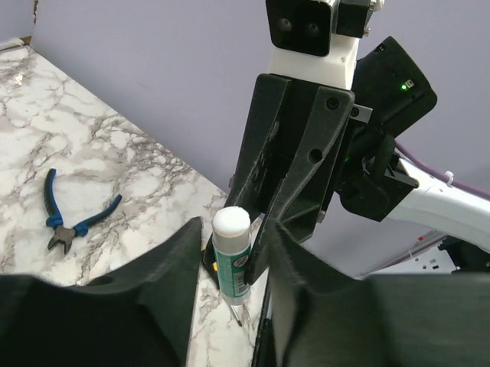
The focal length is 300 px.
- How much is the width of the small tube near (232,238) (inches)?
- 0.7 inches.
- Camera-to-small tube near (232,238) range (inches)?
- 5.5 inches.
